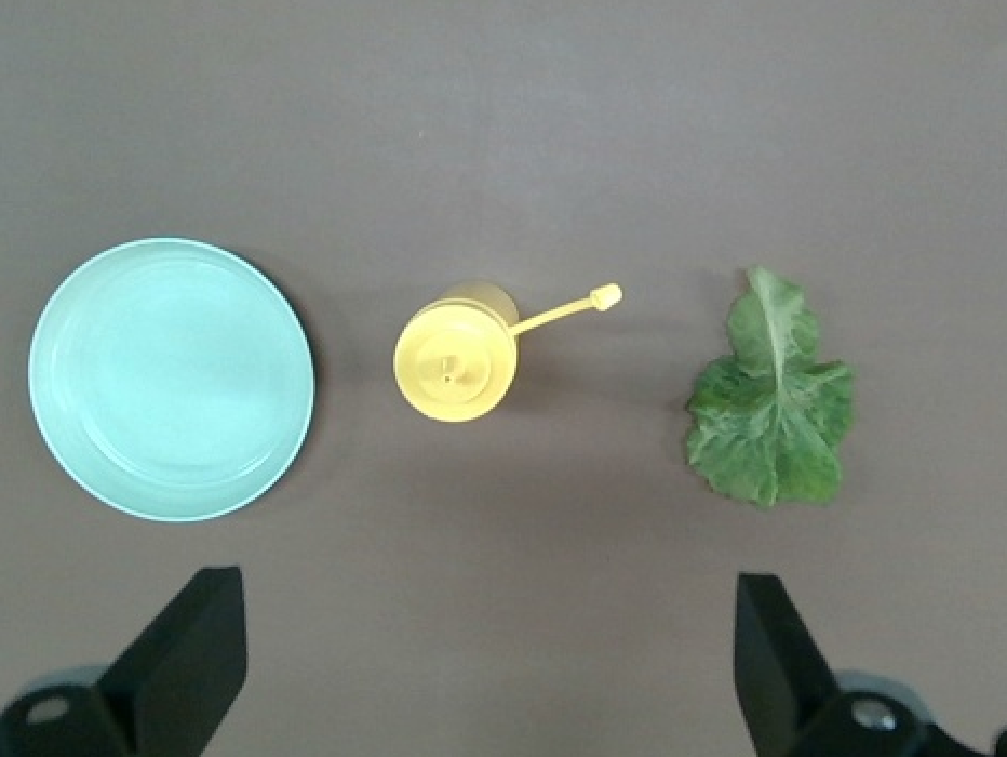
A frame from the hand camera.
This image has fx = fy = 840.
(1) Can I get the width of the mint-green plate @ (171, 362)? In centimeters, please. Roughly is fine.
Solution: Around 20 cm across.
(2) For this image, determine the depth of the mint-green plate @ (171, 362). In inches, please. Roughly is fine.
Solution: It's roughly 23 in from the lens.
